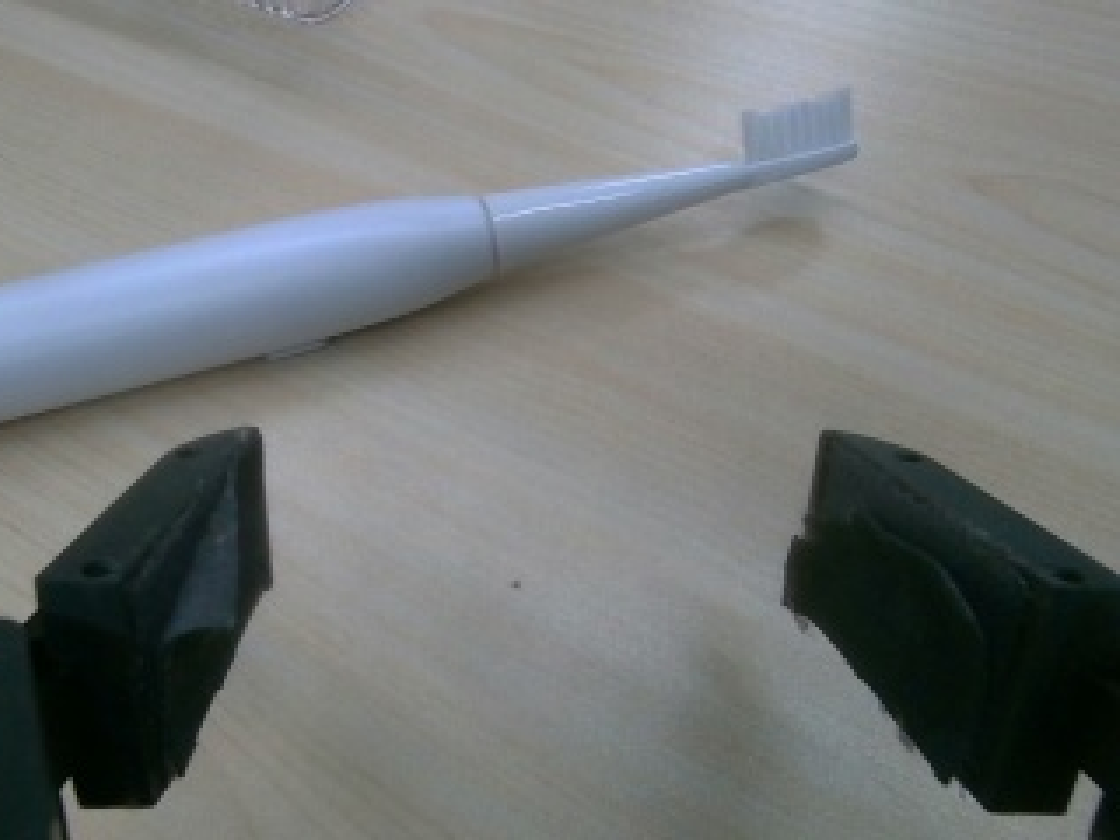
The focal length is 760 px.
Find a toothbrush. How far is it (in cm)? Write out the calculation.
Position in the image: (124, 323)
Opposite edges: (272, 221), (301, 347)
Apparent size = sqrt((301 - 272)**2 + (347 - 221)**2) = 129 px
Physical size ~ 2.5 cm
Depth = focal length * physical size / apparent size = 760 * 2.5 / 129 = 14.7 cm
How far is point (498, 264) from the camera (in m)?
0.154
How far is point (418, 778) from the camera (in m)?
0.121
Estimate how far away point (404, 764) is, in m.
0.122
